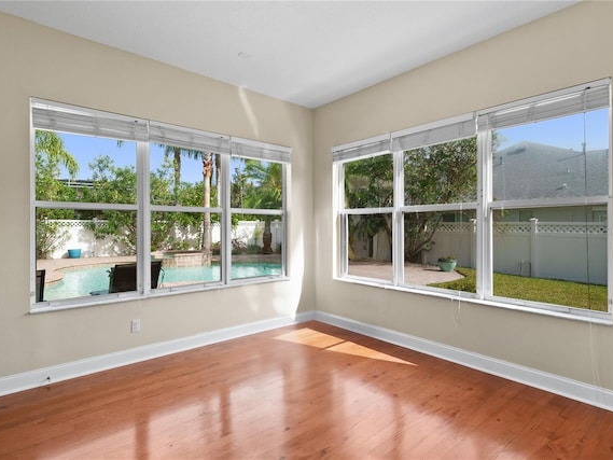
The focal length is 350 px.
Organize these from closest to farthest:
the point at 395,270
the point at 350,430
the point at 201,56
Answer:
the point at 350,430, the point at 201,56, the point at 395,270

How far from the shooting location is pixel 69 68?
2931mm

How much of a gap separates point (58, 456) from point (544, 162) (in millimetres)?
3907

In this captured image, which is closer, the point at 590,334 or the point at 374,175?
the point at 590,334

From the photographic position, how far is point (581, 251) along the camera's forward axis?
2.74 meters

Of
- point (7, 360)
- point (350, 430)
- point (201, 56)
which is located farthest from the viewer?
point (201, 56)

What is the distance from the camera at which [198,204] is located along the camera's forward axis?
3819mm

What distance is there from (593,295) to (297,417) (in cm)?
235

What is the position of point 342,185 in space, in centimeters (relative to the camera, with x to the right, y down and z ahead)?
(46, -58, 461)

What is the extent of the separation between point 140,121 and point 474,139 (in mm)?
3158

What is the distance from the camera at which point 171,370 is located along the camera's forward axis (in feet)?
10.2

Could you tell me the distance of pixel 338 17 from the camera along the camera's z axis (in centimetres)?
275

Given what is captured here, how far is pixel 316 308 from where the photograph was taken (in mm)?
4876

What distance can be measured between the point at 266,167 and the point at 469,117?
92.0 inches

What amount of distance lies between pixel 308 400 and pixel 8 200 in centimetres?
277

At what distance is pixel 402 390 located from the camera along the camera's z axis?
2747 mm

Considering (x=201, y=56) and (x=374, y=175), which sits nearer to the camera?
(x=201, y=56)

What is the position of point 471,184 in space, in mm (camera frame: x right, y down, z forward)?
(1543, -425, 3319)

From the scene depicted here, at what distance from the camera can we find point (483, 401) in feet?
8.48

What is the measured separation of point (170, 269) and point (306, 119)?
2.66m

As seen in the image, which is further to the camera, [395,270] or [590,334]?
[395,270]

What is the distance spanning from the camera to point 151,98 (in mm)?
3394

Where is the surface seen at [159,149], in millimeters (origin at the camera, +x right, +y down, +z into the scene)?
(-1491, -822, 3522)
